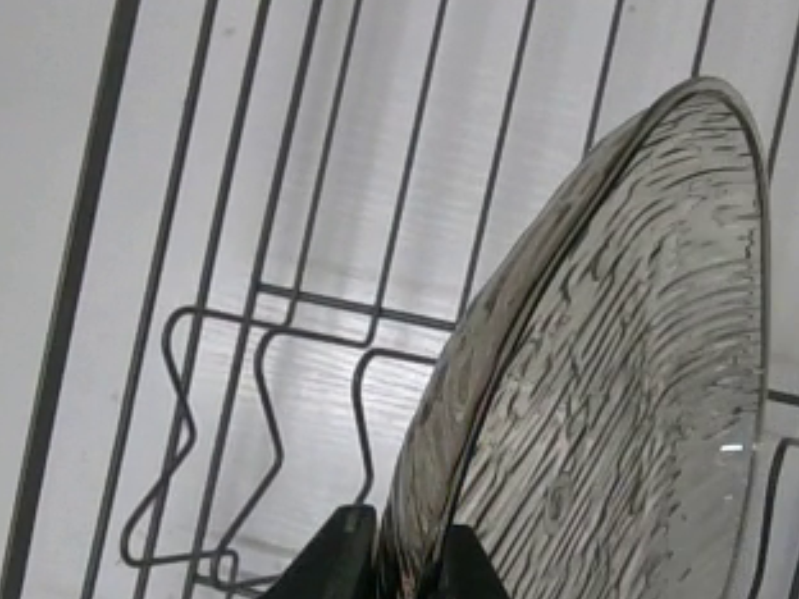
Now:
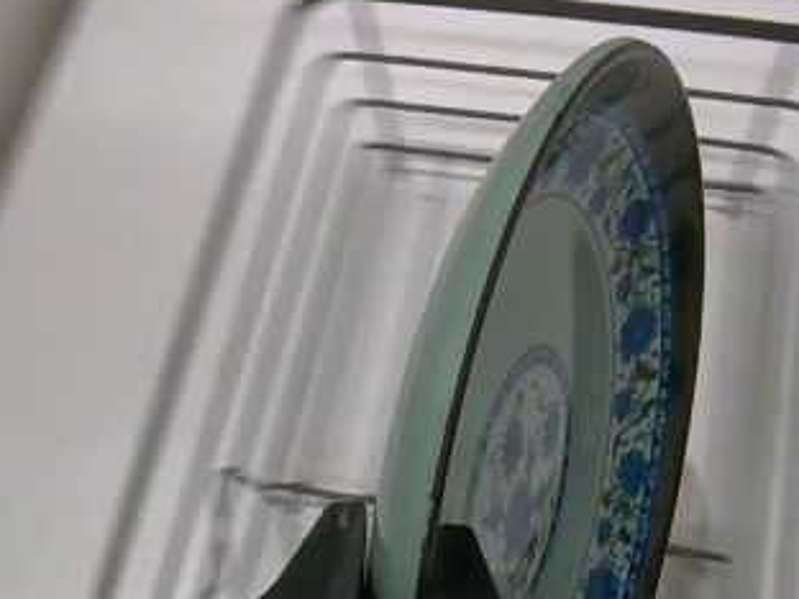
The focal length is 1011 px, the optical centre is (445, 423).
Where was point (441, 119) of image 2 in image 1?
out of view
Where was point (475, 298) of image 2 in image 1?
moved
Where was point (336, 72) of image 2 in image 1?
out of view
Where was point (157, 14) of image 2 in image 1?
out of view
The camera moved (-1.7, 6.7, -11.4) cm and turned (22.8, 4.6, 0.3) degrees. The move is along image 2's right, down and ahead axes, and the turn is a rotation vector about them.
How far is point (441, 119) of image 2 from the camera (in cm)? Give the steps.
In image 1: out of view, so can't triangulate
Depth by eye ≈ 55.4 cm
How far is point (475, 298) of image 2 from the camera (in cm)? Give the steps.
In image 1: it moved, so can't triangulate
Depth by eye ≈ 11.4 cm
